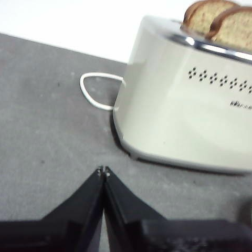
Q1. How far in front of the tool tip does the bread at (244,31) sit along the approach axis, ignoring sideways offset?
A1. 190 mm.

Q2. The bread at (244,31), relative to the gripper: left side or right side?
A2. Right.

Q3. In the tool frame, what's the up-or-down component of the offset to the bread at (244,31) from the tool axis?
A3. Up: 78 mm.

